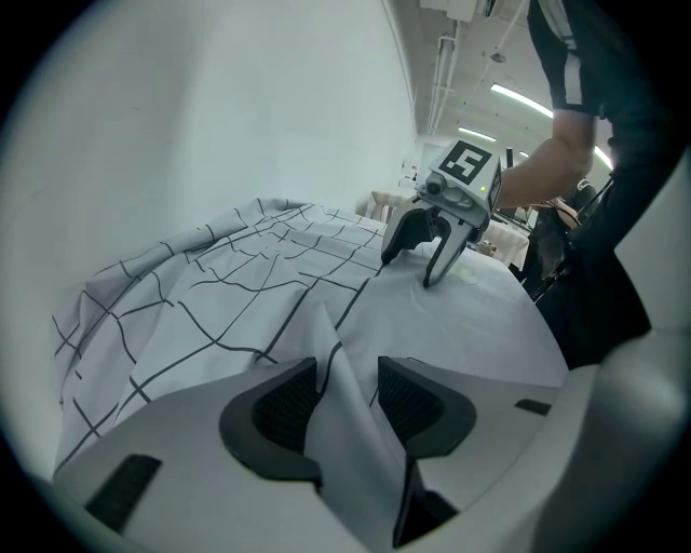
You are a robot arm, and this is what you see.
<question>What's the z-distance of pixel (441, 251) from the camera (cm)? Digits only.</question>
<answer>17.7</answer>
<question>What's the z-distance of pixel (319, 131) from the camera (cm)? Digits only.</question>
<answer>43.1</answer>
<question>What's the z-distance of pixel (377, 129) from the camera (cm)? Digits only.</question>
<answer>88.3</answer>
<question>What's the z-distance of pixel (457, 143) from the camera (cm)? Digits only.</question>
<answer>14.6</answer>
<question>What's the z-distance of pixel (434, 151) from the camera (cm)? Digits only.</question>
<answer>403.3</answer>
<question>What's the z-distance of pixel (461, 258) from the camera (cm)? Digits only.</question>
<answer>29.1</answer>
